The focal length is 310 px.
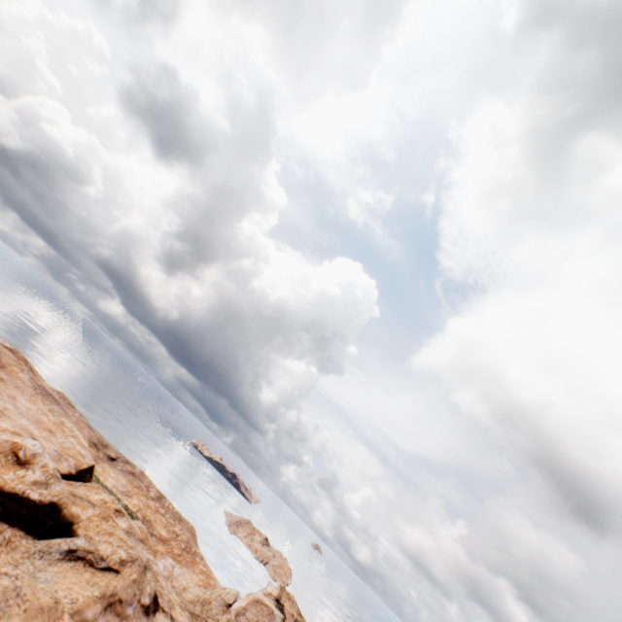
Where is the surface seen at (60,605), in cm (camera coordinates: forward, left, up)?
(1342, 1080, -1273)

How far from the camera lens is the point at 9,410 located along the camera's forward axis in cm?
2580

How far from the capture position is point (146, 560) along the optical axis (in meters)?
23.4

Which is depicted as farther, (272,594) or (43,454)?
(272,594)

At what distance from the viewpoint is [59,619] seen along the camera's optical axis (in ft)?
42.4

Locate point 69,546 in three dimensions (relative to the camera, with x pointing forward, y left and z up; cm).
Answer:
(1903, 1478, -1442)

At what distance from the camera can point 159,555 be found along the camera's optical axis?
34.8 m

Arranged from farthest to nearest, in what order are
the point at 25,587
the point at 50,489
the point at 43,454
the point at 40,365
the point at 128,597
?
1. the point at 40,365
2. the point at 43,454
3. the point at 50,489
4. the point at 128,597
5. the point at 25,587

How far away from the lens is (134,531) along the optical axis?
2503 cm

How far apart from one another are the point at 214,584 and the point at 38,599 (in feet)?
117

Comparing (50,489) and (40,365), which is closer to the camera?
(50,489)

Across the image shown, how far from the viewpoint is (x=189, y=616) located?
102 ft

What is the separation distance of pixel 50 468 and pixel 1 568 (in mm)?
10989

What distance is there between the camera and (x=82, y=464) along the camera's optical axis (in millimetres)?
29797

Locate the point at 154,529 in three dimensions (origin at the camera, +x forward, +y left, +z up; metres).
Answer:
(37.97, 19.16, -26.64)

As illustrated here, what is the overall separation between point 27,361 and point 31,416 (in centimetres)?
910

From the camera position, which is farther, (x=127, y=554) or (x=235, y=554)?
(x=235, y=554)

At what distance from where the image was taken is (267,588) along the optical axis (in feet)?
133

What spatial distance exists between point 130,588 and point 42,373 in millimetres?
76879

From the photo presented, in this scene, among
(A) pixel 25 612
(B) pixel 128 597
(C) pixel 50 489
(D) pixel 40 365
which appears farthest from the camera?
(D) pixel 40 365

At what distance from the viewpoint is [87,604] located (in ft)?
51.7

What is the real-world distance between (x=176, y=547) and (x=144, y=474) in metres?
11.2

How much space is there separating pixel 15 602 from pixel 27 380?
88.9 ft
